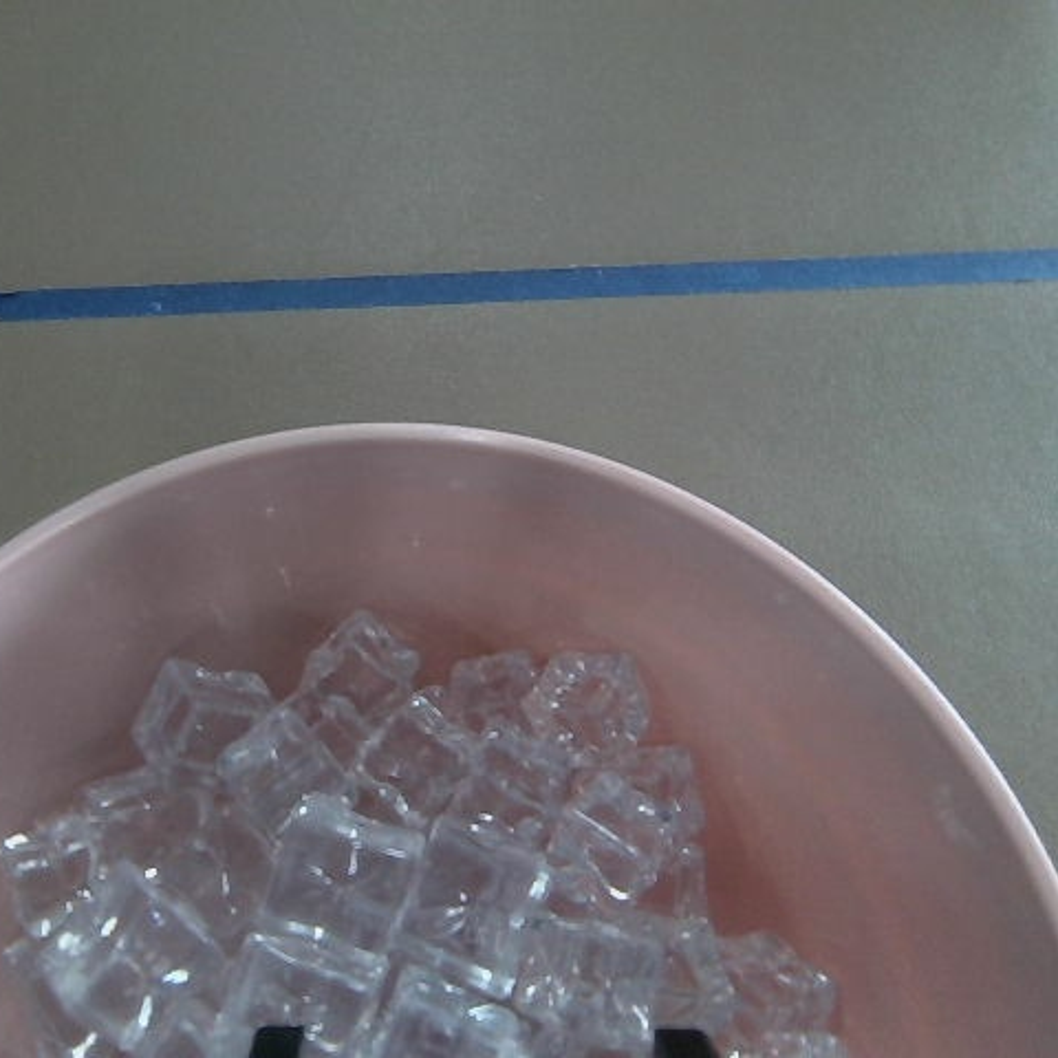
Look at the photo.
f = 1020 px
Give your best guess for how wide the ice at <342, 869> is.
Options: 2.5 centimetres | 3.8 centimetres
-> 2.5 centimetres
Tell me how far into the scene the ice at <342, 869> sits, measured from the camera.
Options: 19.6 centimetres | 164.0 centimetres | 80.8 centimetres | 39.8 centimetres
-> 19.6 centimetres
